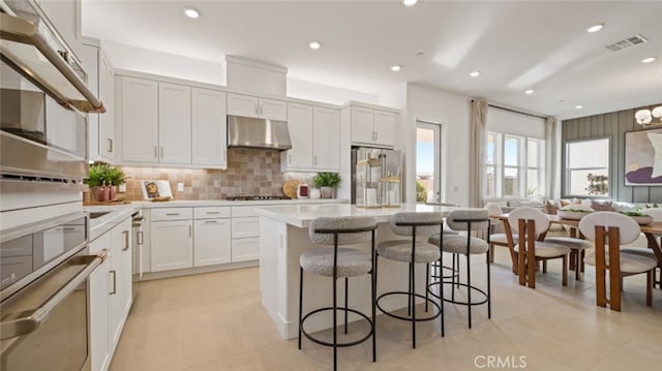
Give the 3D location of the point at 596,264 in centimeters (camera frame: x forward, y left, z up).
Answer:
(280, -252, -75)

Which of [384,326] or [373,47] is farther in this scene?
[373,47]

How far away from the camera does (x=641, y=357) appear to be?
192 centimetres

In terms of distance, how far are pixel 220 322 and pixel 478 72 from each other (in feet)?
16.7

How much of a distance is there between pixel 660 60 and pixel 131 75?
7308 mm

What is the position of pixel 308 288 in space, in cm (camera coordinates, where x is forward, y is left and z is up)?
(220, 17, -77)

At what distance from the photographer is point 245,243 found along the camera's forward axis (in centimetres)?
402

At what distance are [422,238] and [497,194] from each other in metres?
5.30

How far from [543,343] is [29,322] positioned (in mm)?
2709

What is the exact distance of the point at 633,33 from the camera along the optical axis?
11.7 ft

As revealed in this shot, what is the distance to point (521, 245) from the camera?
3289 mm

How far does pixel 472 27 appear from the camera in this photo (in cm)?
346

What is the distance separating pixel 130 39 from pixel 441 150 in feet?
17.6

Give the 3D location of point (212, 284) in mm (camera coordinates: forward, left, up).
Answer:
(3373, 1357, -1138)

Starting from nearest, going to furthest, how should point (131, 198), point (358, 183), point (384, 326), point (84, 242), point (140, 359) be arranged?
point (84, 242), point (140, 359), point (384, 326), point (358, 183), point (131, 198)

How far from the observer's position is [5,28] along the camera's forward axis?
615mm

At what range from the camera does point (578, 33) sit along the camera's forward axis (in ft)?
11.7

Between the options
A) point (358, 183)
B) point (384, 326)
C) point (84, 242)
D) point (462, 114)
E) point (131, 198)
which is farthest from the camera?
point (462, 114)

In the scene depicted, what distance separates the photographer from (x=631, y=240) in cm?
262

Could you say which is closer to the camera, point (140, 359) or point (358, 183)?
point (140, 359)

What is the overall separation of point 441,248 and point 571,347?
1063 millimetres

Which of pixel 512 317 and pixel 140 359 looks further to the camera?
pixel 512 317

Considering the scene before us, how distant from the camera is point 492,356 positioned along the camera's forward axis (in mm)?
1923
